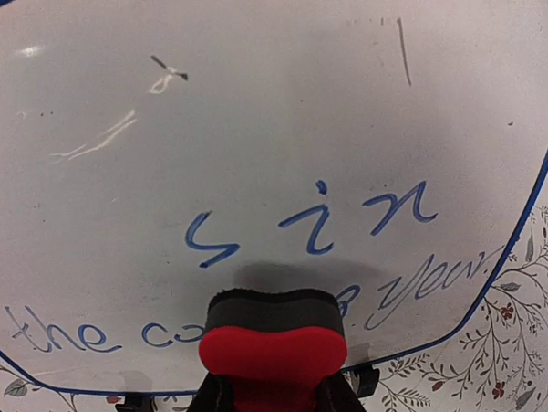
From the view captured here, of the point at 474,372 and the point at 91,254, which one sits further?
the point at 474,372

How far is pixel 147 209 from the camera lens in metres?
0.084

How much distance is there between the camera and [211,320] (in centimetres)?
7.5

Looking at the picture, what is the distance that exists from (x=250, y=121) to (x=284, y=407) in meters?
0.080

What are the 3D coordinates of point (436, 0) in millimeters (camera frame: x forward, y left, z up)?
(61, -42, 53)

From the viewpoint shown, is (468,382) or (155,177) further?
(468,382)

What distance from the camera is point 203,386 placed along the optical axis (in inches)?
2.74

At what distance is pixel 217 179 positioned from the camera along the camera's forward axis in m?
0.082

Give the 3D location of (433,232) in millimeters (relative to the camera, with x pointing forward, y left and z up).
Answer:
(110, -62, -10)

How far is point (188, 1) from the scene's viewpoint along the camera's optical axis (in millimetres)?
55

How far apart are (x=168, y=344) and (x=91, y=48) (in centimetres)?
12.2

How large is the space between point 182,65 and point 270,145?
30 millimetres

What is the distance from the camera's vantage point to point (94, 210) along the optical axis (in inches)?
3.19

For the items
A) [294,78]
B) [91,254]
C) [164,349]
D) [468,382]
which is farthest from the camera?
[468,382]

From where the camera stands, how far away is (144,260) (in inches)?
3.74

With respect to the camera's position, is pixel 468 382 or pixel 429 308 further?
pixel 468 382

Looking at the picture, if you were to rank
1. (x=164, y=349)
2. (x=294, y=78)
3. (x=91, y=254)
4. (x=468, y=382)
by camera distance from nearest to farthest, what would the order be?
(x=294, y=78) → (x=91, y=254) → (x=164, y=349) → (x=468, y=382)

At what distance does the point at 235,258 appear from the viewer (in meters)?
0.101

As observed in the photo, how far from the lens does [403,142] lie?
85 mm

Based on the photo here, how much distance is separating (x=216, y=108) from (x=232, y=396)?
0.076 meters

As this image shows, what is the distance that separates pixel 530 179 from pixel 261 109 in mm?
121

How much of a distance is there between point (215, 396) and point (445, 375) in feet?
0.721

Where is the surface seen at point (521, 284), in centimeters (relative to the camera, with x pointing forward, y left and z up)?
(21.9, -22.9, -7.3)
